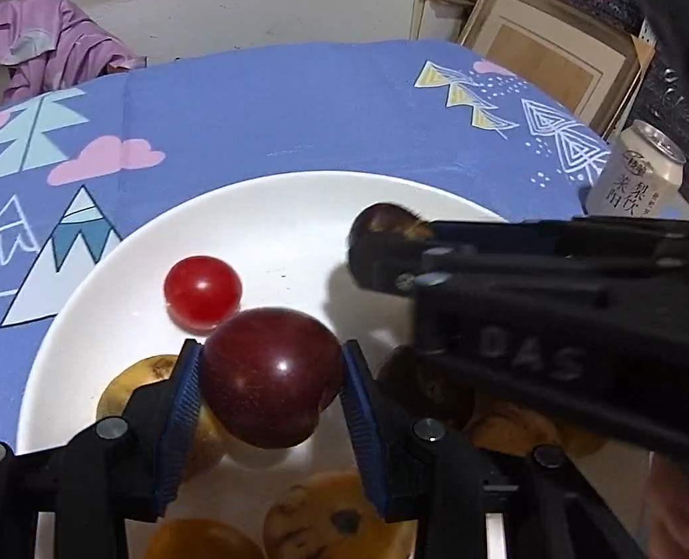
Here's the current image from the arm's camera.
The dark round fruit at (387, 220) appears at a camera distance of 15.7 cm.
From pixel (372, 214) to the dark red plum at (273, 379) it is 8.6 cm.
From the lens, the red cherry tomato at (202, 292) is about 15.7 cm away.
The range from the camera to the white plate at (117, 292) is 15.3 cm.
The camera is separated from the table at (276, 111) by 31.2 cm.
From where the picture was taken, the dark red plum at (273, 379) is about 9.6 cm away.
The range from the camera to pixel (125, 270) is 15.7 cm.
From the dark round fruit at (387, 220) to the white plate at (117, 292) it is 11.4 cm.
